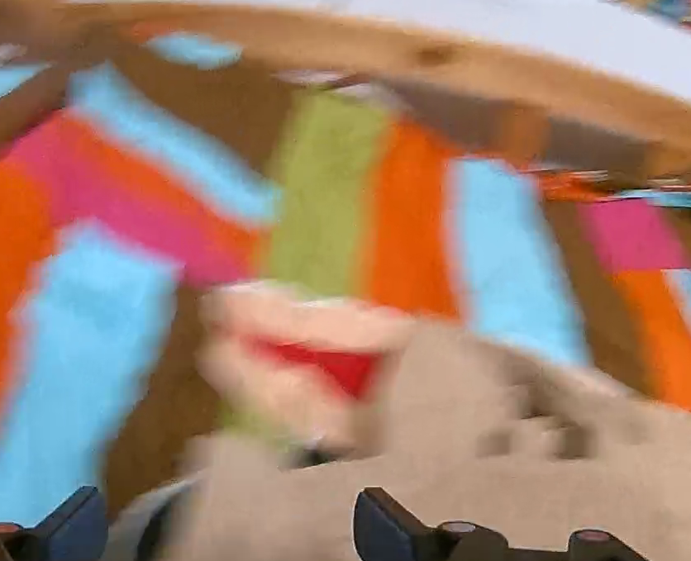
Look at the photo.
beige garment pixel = (514, 506)
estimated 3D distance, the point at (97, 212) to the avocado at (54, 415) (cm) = No avocado visible
